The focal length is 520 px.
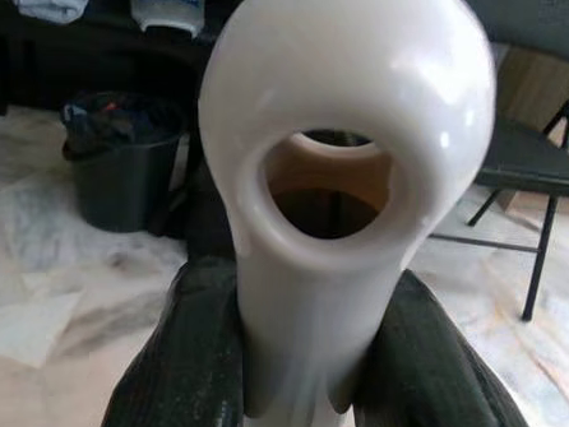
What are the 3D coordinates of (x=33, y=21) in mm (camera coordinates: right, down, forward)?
(-557, -428, 1143)

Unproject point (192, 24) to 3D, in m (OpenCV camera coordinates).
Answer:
(-0.210, -0.426, 1.184)

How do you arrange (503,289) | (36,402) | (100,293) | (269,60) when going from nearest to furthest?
(269,60) < (36,402) < (100,293) < (503,289)

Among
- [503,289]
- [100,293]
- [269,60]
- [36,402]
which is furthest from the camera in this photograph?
[503,289]

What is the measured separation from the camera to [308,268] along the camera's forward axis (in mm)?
60

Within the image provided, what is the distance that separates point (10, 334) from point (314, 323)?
40.85 inches

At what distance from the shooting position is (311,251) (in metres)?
0.060

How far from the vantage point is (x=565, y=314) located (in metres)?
1.362

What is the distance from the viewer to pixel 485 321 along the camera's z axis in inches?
49.84

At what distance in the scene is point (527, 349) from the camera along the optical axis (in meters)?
1.218

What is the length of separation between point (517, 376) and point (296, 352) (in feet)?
4.060

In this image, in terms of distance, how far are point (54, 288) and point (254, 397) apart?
108.3cm

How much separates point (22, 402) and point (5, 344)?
0.130m

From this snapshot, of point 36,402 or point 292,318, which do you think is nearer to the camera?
point 292,318

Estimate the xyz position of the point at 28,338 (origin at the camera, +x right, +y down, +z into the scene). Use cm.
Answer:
(-48.5, 23.6, 93.7)

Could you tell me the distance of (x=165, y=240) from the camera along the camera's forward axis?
1.244 m

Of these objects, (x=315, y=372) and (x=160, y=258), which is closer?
(x=315, y=372)

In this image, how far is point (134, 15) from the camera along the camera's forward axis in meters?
1.176

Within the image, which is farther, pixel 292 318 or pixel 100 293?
pixel 100 293

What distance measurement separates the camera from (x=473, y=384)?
0.064 meters

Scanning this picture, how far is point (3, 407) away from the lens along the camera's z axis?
0.827m
